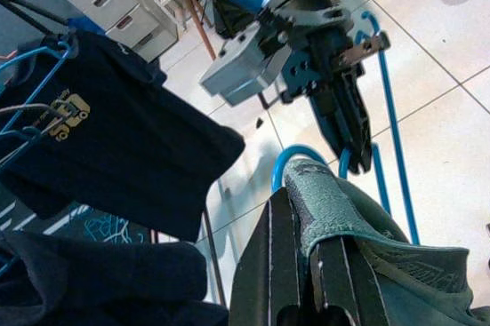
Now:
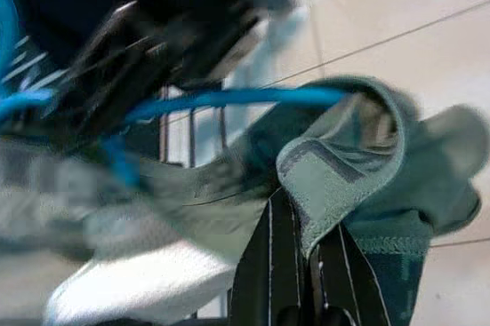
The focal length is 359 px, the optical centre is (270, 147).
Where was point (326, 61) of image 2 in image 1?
hidden
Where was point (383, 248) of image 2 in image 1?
out of view
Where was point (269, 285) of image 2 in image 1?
on the gripper
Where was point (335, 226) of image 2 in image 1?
on the gripper
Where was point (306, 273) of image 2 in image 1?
on the gripper
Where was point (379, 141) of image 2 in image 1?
hidden
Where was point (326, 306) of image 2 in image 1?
on the gripper
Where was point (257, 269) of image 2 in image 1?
on the gripper
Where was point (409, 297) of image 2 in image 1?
on the gripper
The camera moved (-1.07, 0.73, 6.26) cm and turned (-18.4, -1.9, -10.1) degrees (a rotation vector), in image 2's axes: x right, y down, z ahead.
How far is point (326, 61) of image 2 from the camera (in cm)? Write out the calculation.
In image 1: hidden, so can't triangulate
Depth ≈ 105.9 cm
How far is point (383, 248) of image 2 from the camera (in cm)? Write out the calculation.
In image 1: out of view, so can't triangulate
Depth ≈ 10.0 cm
